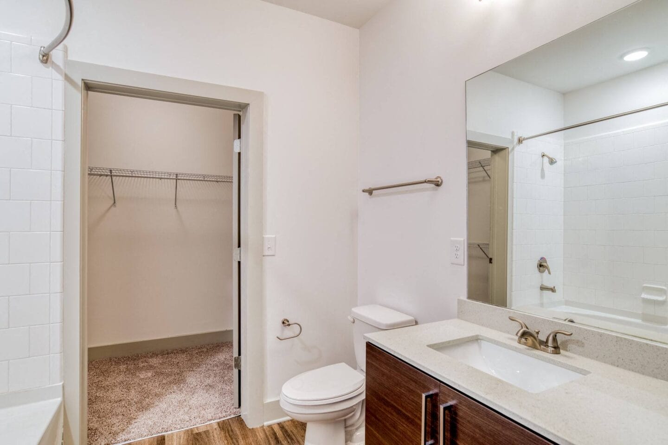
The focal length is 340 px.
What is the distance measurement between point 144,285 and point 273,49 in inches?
92.5

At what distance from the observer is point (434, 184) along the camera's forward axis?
1.73 metres

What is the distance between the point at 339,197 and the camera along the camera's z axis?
2.32 metres

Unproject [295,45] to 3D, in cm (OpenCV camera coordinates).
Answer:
(-25, -113, 218)

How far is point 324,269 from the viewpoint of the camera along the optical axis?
2270mm

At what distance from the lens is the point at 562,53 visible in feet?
3.99

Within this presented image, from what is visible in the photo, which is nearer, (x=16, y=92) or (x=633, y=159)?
(x=633, y=159)

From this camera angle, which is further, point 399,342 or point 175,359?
point 175,359

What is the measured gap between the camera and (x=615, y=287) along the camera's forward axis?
1082 millimetres

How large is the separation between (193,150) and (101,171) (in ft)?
2.57

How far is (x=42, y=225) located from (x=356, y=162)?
1760mm

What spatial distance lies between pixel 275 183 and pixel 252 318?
0.83 metres

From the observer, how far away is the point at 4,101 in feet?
4.92

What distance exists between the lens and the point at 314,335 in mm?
2230

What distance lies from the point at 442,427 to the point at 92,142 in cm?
332

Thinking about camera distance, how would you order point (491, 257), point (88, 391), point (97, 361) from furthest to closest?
point (97, 361), point (88, 391), point (491, 257)

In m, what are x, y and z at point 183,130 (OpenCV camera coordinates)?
(-1.43, -0.88, 3.25)

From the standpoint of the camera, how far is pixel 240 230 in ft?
7.05

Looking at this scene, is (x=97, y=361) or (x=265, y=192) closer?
(x=265, y=192)

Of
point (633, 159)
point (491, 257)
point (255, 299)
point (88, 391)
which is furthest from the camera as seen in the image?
point (88, 391)

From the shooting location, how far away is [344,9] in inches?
85.4

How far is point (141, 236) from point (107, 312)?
709 mm

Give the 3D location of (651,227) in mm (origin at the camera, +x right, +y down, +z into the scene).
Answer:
(930, 16, 995)
